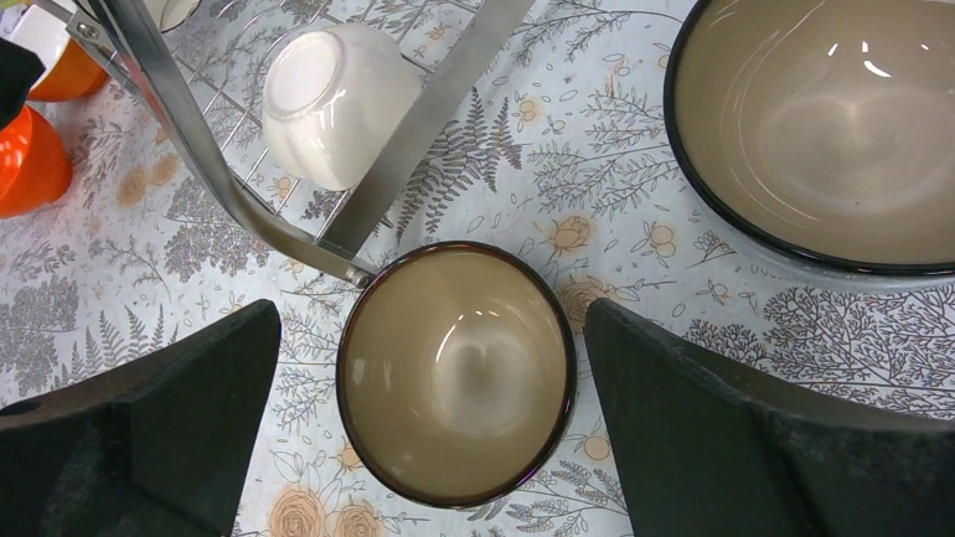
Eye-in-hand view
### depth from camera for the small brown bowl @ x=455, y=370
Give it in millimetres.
280 millimetres

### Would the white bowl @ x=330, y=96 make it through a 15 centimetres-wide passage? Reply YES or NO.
YES

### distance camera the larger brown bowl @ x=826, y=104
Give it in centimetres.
20.9 centimetres

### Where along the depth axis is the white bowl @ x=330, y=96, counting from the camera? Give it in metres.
0.268 metres

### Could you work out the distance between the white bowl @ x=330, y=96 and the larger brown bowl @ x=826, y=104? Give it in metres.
0.216 metres

